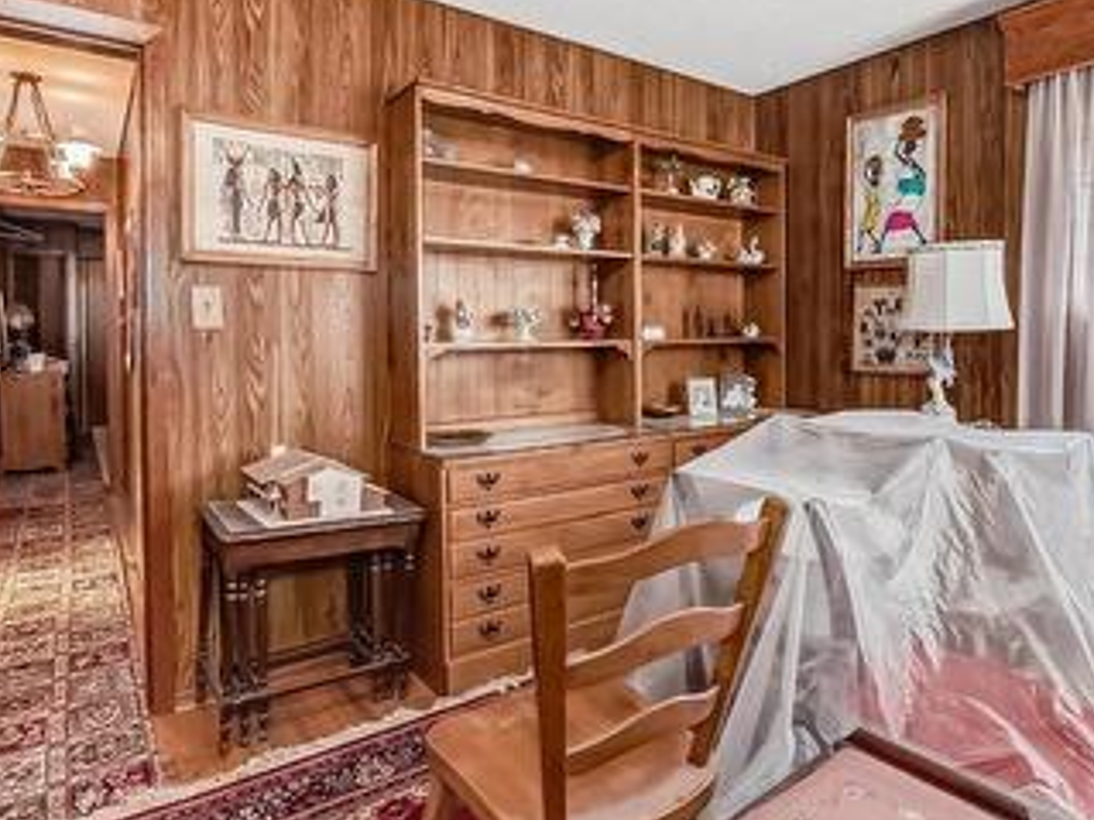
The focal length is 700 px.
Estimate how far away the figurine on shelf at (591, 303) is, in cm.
324.4
